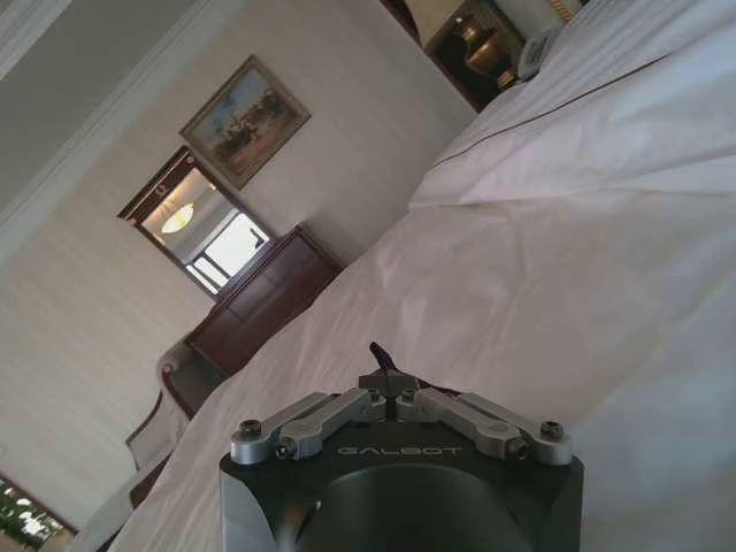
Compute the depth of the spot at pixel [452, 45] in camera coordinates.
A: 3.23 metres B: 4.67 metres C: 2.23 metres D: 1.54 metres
A: 3.23 metres

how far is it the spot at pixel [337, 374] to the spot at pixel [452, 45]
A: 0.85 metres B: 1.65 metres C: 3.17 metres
C: 3.17 metres

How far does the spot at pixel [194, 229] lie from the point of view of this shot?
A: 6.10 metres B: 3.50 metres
B: 3.50 metres

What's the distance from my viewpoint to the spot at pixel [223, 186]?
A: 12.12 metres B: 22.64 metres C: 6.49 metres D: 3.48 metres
D: 3.48 metres

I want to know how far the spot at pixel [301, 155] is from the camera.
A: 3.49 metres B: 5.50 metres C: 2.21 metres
A: 3.49 metres

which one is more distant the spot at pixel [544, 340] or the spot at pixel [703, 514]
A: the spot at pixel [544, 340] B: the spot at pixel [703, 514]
A: the spot at pixel [544, 340]

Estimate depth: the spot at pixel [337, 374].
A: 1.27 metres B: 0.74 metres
B: 0.74 metres

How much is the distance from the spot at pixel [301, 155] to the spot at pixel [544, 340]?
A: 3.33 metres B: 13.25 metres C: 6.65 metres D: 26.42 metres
A: 3.33 metres

